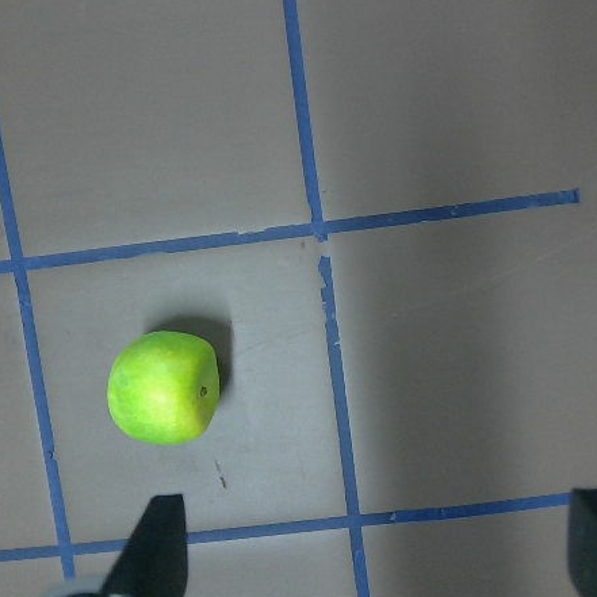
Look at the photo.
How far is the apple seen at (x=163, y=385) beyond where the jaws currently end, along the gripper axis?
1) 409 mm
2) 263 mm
2)
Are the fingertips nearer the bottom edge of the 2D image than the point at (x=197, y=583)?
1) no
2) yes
1)
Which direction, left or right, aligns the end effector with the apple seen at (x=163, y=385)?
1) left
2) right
1)
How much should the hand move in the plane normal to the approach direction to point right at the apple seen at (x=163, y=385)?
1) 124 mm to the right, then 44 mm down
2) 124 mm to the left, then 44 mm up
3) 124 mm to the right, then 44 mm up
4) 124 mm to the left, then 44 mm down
4)
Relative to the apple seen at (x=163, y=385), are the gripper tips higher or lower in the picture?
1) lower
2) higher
1)
